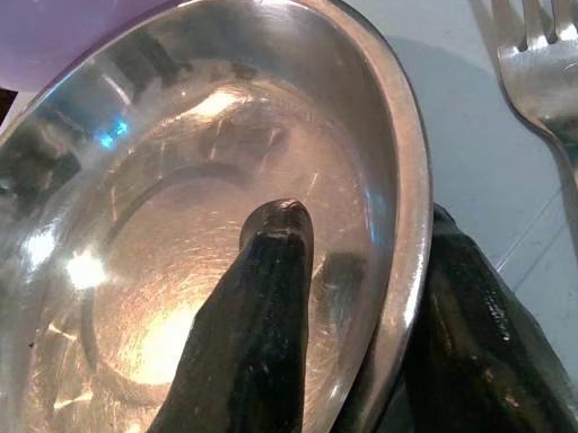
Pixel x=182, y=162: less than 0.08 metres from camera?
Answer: no
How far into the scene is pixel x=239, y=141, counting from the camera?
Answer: roughly 0.16 metres
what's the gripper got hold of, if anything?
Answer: the rim of a shiny metal bowl
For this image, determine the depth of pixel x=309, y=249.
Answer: roughly 0.09 metres
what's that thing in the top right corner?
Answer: a metal fork
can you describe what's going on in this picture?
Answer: a shiny metal bowl fills most of the view, with one dark gripper finger inside it and another outside its rim. it's over a pale surface, with a metal fork at the top right and part of something smooth and purple at the top left. bright lights are reflecting off the scratched metal.
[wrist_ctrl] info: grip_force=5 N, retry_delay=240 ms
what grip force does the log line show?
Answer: 5 N
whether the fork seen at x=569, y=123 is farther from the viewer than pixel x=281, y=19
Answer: no
